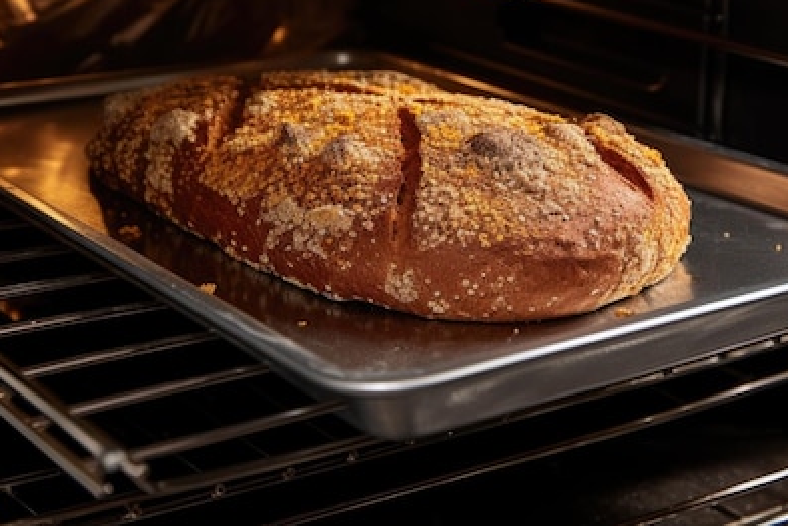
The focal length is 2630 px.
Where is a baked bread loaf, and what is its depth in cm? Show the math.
Pixel: (400, 191)
Edge pixels: (93, 137), (688, 239)
Size in pixels = √((688 - 93)² + (239 - 137)²) = 604 px
True size ≈ 27.0 cm
Distance from the camera = focal length × true size / size in pixels = 2630 × 27.0 / 604 = 117.6 cm
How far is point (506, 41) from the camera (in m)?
1.47
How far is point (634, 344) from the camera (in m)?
1.08
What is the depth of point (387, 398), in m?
1.02
